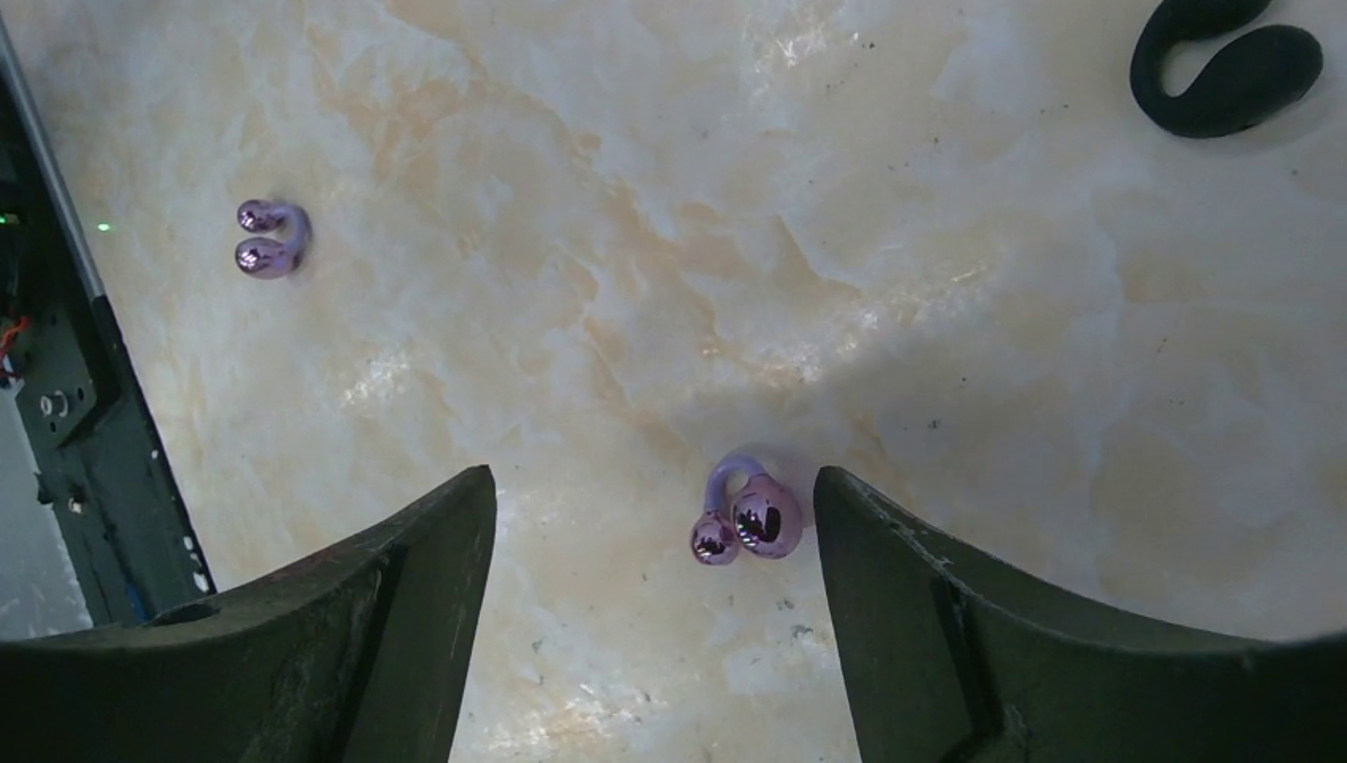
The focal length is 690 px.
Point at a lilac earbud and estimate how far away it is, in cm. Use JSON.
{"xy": [269, 258], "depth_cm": 23.9}
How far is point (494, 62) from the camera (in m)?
0.193
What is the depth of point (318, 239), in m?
0.241
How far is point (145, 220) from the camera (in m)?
0.297
